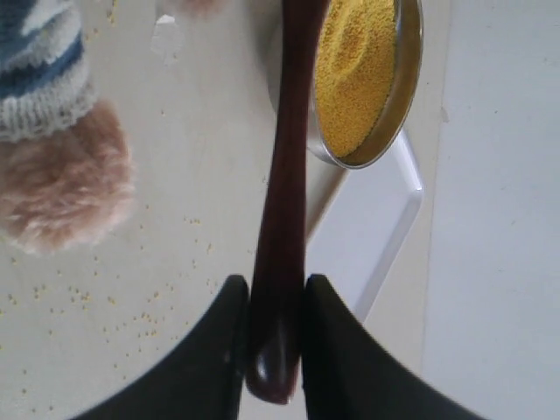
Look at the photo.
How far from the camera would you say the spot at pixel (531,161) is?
516 mm

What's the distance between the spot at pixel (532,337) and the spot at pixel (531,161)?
262 mm

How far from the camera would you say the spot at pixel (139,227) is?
262 mm

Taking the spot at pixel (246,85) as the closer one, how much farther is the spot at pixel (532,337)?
309 mm

